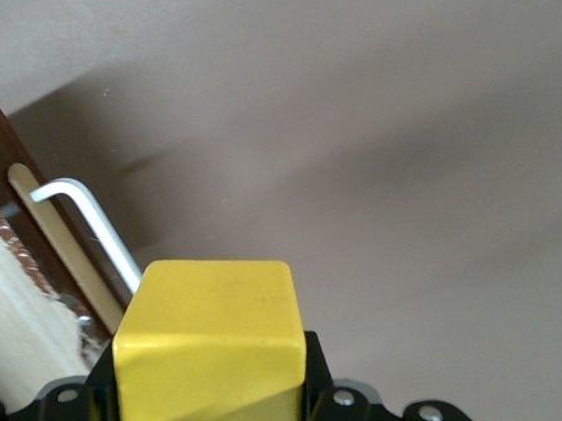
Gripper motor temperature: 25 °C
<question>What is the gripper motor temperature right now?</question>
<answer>The gripper motor temperature is 25 °C.</answer>
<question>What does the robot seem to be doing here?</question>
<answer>Holding or moving a yellow block</answer>
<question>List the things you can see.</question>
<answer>I can see a yellow block, black gripper parts with bolts, a bent silver rod, a brown and tan object, and a plain grey surface.</answer>
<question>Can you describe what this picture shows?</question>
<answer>A yellow block sits at the bottom between black gripper parts, with a bent silver rod and a brown and tan object on the left against a plain grey surface.</answer>
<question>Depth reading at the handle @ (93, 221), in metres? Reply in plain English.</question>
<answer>Somewhere near 0.308 meters.</answer>
